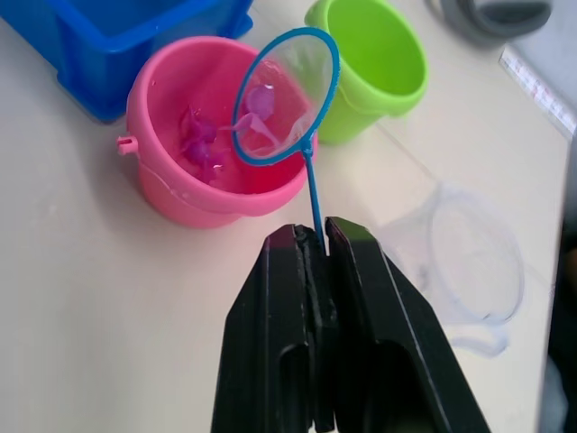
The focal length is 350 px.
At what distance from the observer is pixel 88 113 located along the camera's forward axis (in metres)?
0.285

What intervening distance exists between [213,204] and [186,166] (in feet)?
0.266

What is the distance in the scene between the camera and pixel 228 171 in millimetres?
287

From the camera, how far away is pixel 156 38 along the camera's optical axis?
0.218m

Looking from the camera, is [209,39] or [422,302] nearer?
[422,302]

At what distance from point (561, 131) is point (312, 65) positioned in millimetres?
622

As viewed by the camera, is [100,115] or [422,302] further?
[100,115]

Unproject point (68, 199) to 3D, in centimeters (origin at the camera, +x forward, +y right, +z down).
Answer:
(26.0, -16.5, -1.0)

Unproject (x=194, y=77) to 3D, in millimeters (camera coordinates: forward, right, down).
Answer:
(239, -64, -93)

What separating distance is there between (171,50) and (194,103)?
48mm

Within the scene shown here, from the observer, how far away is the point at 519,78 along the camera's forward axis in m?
0.608

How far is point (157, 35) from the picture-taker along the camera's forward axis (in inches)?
8.55

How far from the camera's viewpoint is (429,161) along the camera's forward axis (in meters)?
0.428

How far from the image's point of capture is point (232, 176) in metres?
0.287

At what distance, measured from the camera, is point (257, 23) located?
15.07 inches

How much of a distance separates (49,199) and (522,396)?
47.3 cm

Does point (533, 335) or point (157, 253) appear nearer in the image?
point (157, 253)

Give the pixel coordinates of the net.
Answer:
[286,96]
